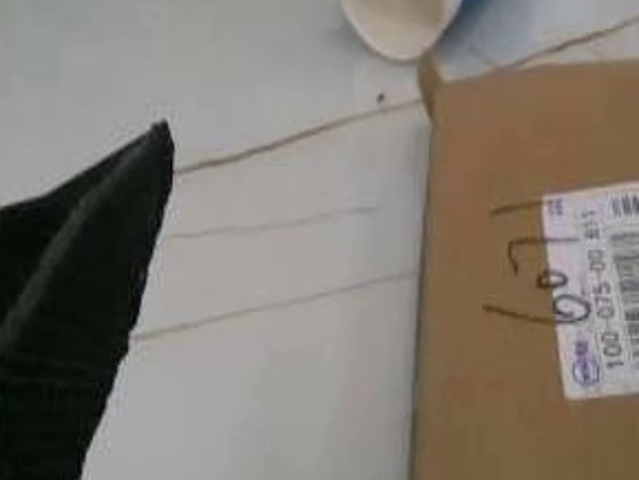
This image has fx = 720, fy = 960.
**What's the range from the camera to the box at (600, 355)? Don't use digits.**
twenty-one centimetres

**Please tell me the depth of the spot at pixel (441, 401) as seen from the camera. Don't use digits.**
twenty-one centimetres

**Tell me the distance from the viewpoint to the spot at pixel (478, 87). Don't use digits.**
thirty centimetres

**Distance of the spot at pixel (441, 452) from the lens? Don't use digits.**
twenty centimetres

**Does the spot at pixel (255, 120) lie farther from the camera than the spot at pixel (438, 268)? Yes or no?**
yes

